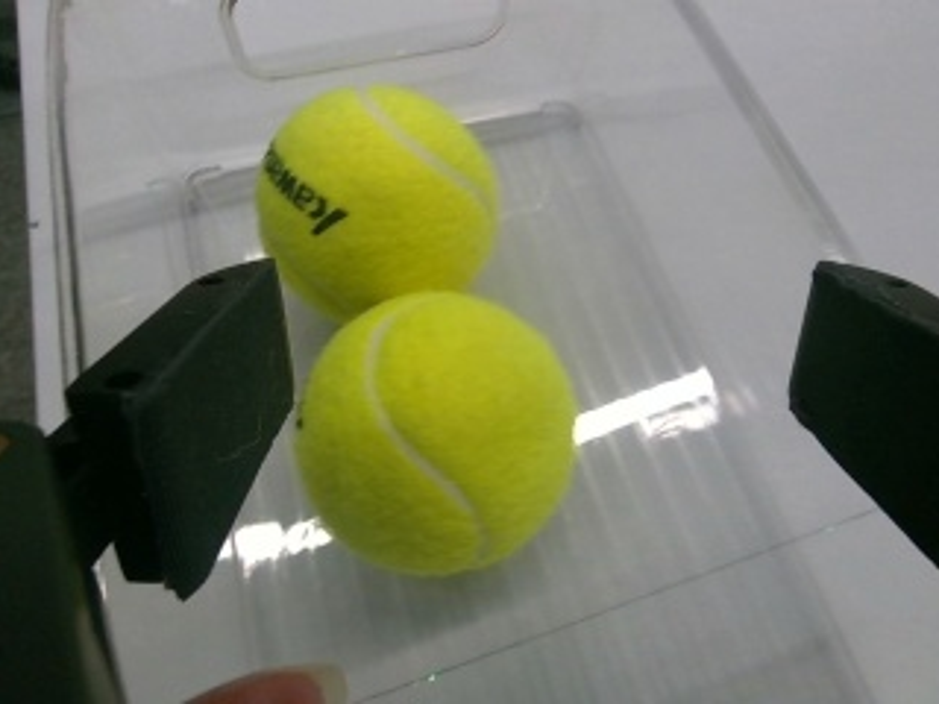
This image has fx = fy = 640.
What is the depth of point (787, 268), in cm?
22.6
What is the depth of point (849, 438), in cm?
8.9
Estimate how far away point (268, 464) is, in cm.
18.2
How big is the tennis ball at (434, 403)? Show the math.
Actual span ≈ 6.3 cm
Opposite edges: (434, 294), (434, 573)
Span in the image = 573 - 294 = 279 px
